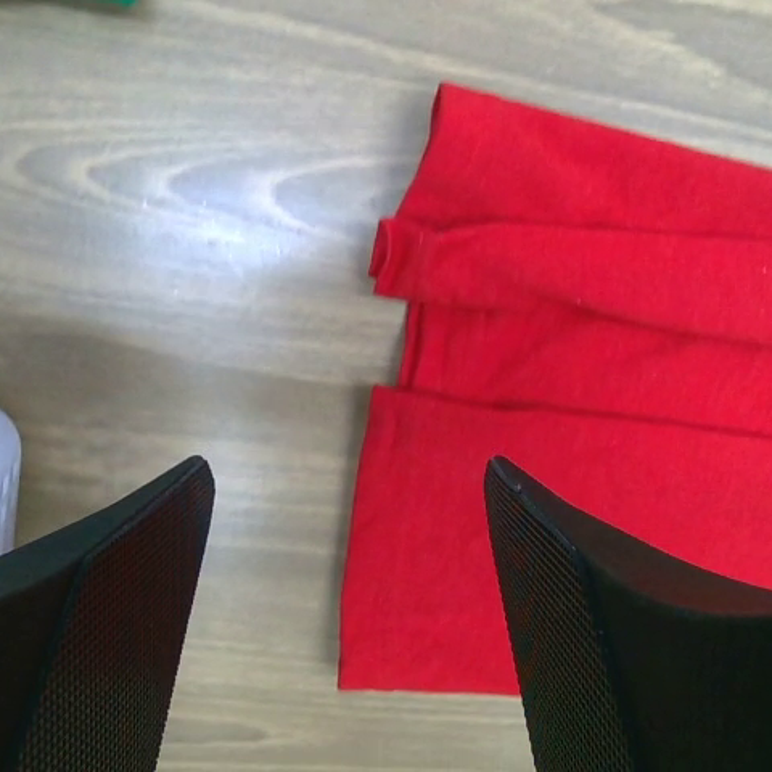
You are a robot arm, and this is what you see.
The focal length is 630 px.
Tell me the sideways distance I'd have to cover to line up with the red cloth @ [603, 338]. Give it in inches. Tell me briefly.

3.7 inches right, approximately.

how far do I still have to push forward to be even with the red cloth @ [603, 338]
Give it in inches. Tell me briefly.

Approximately 3.3 inches.

